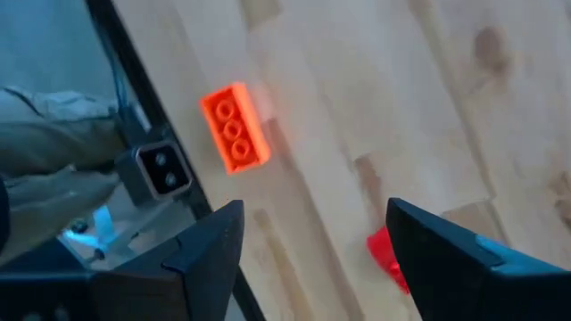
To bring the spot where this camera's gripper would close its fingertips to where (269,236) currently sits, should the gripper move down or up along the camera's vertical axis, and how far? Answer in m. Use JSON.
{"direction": "down", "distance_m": 0.049}

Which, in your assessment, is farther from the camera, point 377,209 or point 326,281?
point 326,281

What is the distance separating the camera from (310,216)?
9.78 inches

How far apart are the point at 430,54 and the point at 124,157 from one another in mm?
235

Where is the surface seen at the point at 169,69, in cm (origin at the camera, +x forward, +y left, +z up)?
(24.7, 10.4, 8.0)

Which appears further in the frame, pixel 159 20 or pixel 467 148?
pixel 159 20

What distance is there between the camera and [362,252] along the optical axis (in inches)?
9.64

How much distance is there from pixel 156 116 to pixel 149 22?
0.08 metres

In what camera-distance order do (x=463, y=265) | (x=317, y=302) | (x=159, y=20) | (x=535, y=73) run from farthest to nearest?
(x=317, y=302), (x=159, y=20), (x=535, y=73), (x=463, y=265)

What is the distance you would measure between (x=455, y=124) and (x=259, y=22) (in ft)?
0.54

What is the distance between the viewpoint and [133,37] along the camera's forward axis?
0.25 m

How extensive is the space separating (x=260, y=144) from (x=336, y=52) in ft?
0.30

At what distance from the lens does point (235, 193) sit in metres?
0.26

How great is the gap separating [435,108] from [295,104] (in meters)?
0.10

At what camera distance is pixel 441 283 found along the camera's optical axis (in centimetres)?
7.4

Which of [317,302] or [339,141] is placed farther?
[317,302]

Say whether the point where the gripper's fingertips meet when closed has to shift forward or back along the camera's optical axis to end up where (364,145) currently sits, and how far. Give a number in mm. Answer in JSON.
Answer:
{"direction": "forward", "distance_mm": 115}

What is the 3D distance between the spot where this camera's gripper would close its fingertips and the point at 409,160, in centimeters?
13.7

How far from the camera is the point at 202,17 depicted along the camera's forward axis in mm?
231

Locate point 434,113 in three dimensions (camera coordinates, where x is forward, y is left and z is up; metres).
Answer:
(0.208, -0.104, 0.035)

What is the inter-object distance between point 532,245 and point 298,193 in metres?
0.18

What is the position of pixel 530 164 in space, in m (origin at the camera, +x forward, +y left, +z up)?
(0.201, -0.168, -0.002)

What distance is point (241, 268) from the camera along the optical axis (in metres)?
0.28

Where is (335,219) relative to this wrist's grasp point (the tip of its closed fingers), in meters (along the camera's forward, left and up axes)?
(0.135, -0.027, -0.030)

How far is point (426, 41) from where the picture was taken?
0.651ft

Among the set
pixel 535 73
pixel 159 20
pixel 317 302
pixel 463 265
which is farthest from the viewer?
pixel 317 302

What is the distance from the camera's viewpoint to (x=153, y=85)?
0.25 meters
